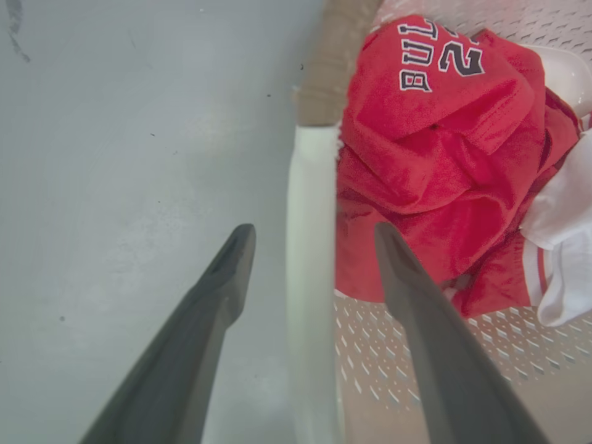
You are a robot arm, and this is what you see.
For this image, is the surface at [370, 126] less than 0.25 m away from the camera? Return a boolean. true
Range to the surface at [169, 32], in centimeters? approx. 20.5 cm
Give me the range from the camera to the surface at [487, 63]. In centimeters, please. approx. 17.6 cm
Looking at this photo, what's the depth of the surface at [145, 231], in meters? approx. 0.248 m
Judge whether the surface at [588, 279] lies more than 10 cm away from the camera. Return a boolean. true
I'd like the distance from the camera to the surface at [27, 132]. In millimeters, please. approx. 222 mm
